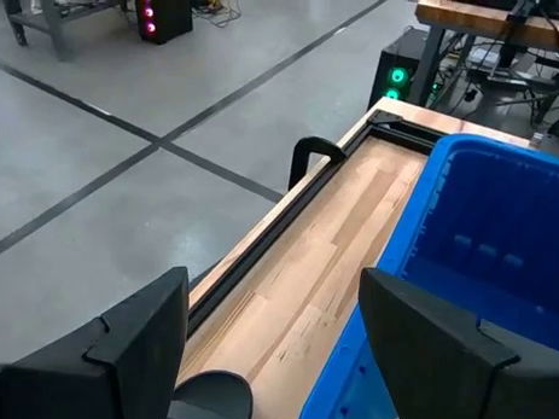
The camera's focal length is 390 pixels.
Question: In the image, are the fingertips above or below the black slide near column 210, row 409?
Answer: In the image, the fingertips are above the black slide near column 210, row 409.

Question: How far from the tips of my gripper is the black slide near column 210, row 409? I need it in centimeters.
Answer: The black slide near column 210, row 409 is 35.3 cm away.

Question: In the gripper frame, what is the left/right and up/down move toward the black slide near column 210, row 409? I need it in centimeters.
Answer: You'd move 4.8 cm to the left and 27.1 cm down.

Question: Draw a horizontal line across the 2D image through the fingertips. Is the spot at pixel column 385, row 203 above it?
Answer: Yes.

